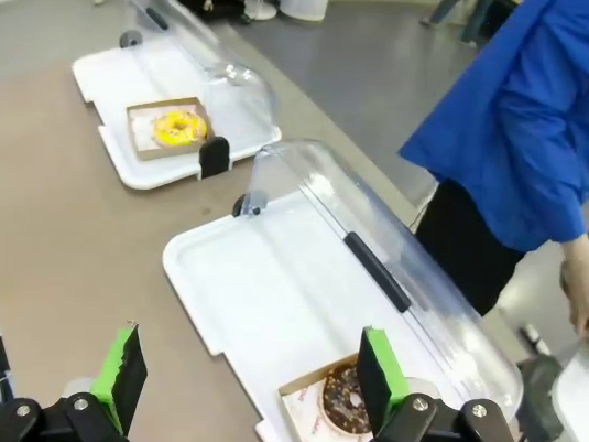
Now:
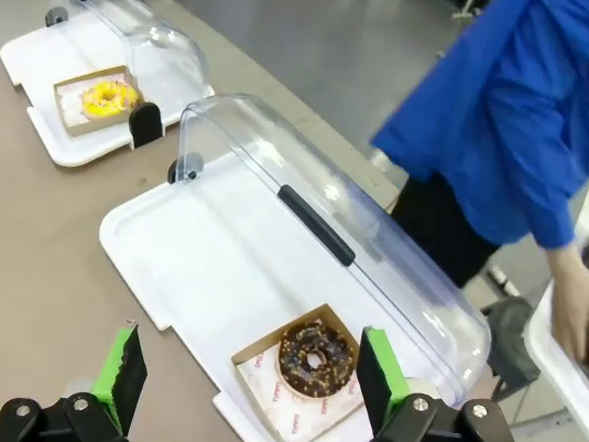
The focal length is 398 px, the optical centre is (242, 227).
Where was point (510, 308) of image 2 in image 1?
[540, 365]
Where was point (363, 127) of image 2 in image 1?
[416, 179]
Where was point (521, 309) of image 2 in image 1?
[551, 367]
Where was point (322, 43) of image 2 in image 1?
[379, 88]
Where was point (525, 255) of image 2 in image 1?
[557, 313]
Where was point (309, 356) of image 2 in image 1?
[352, 395]
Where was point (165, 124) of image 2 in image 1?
[233, 158]
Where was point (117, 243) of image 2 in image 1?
[179, 268]
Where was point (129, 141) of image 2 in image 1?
[197, 172]
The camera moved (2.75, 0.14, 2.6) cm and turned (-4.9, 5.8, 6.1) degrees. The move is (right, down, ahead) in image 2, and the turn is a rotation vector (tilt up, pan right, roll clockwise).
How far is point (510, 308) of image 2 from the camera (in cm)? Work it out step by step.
Same point in image 1: (540, 365)
Lens distortion: too large to triangulate
Estimated depth ≈ 115.1 cm
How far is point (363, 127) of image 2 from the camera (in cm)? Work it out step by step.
Same point in image 1: (416, 179)
Lens distortion: too large to triangulate
Estimated depth ≈ 214.1 cm
